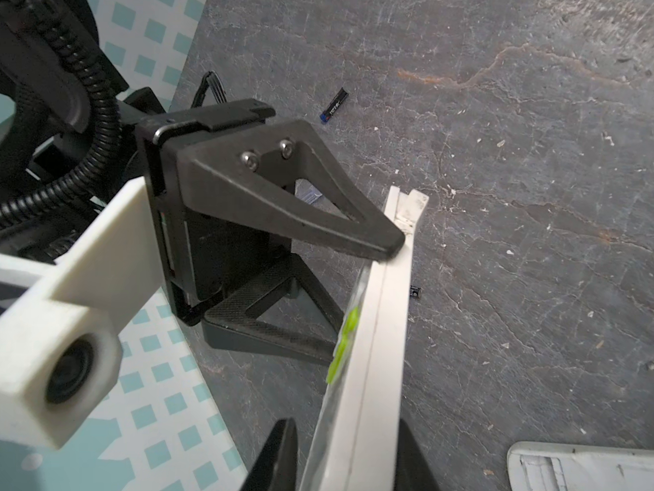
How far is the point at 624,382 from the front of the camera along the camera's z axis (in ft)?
0.775

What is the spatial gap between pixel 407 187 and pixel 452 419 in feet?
0.713

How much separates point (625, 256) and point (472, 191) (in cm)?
12.1

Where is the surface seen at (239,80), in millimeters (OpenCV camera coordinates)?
(-132, -234, 513)

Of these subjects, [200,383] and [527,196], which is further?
[200,383]

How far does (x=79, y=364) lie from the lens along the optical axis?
0.102 meters

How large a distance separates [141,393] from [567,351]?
60.1 cm

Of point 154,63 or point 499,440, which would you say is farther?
point 154,63

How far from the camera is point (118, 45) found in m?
0.579

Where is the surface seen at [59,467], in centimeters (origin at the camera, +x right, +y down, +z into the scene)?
(-34.6, 27.0, 44.7)

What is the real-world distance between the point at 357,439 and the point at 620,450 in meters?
0.281

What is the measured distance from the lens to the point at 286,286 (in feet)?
0.631

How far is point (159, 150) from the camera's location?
132mm

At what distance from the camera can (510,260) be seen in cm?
28.2

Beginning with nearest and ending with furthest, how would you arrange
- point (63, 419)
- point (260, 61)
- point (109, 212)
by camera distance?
point (63, 419) → point (109, 212) → point (260, 61)

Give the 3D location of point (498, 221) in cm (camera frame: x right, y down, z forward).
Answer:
(15.1, -2.0, 28.7)

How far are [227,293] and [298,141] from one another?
81 mm

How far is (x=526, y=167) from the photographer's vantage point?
273 mm

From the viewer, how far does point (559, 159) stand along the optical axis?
25.8 centimetres

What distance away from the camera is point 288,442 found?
3.14 inches

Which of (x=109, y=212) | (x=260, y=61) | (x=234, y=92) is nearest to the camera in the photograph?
(x=109, y=212)

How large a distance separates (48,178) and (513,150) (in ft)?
1.044

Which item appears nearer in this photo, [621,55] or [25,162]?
[25,162]
